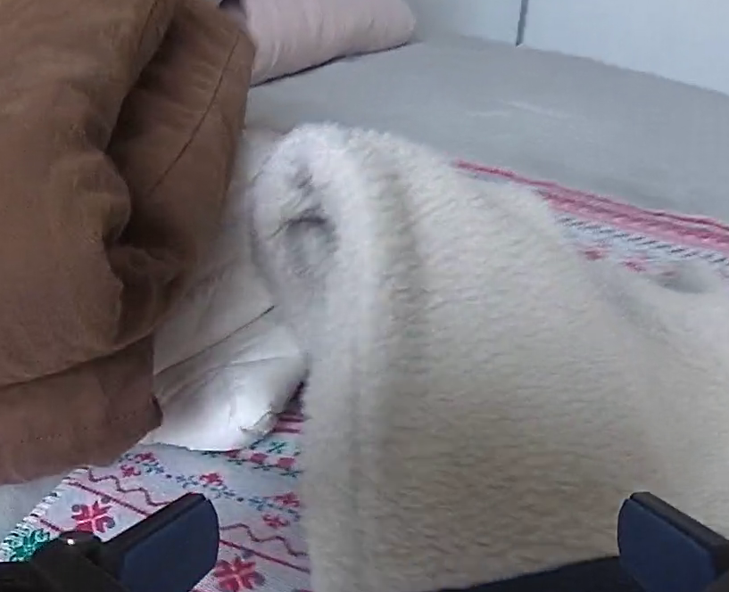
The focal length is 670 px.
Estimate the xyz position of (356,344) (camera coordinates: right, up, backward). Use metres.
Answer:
(-0.002, -0.014, -0.192)

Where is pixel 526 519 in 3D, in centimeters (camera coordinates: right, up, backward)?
(4.8, -6.6, -18.3)

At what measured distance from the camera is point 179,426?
232mm

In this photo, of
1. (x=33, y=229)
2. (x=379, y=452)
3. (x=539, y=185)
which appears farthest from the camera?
(x=539, y=185)

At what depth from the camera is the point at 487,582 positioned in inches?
7.15

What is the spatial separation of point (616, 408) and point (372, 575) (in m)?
0.100

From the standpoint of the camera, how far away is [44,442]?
0.568 ft

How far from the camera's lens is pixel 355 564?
174mm

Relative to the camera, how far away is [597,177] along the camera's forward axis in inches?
22.55

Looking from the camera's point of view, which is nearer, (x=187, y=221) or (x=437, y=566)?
(x=437, y=566)

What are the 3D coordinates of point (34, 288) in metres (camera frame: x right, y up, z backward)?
(-0.082, 0.003, -0.149)

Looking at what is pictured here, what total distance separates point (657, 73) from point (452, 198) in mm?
1938

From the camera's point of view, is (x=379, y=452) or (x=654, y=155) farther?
(x=654, y=155)

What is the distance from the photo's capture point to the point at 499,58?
3.650 ft

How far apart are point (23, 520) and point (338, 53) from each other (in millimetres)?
852

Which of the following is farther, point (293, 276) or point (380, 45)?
point (380, 45)

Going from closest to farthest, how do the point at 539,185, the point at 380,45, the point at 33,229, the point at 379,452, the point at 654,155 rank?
the point at 33,229, the point at 379,452, the point at 539,185, the point at 654,155, the point at 380,45

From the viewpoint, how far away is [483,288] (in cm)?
21.5

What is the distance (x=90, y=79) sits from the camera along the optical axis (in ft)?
0.590

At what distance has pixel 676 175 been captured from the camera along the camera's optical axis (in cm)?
61.3

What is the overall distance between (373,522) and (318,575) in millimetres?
23

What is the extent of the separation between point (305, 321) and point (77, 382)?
103 millimetres

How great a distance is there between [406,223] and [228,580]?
0.126 meters
